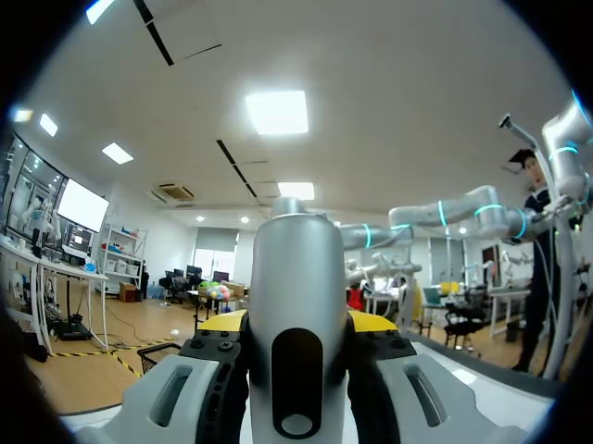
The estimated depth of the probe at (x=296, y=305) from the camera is 8cm.
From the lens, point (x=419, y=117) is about 162cm away.
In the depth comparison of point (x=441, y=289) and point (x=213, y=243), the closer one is point (x=441, y=289).
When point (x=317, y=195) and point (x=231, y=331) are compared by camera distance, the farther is point (x=317, y=195).
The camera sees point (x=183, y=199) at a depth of 401cm.
